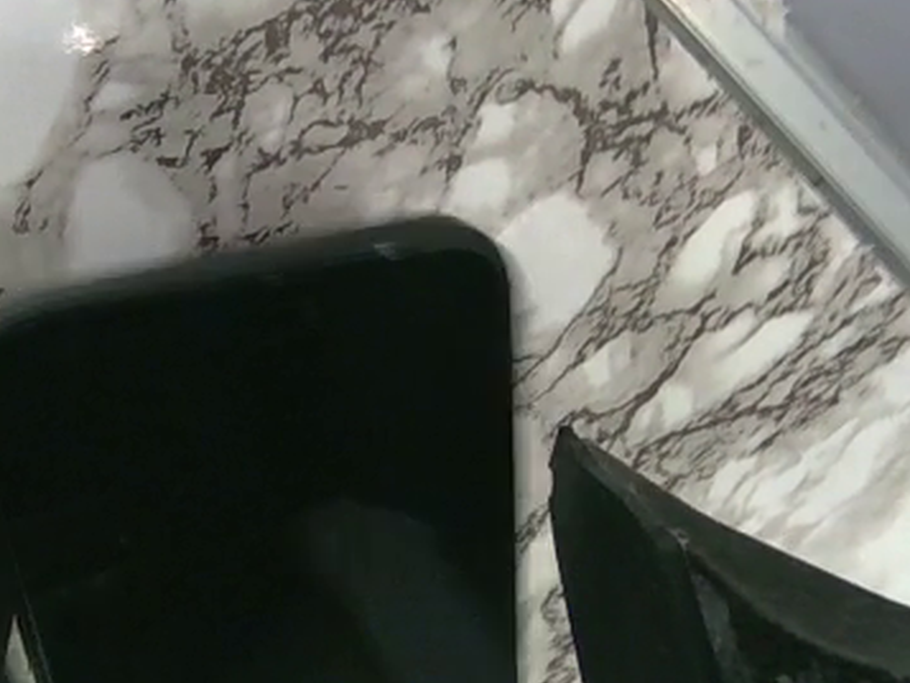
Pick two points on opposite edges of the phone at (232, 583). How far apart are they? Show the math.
Real size ≈ 8.0 cm
Opposite edges: (24, 587), (514, 578)
Apparent size = √((514 − 24)² + (587 − 578)²) = 490 px
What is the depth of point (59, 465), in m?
0.140
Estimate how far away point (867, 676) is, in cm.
6.4
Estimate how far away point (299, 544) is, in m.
0.155
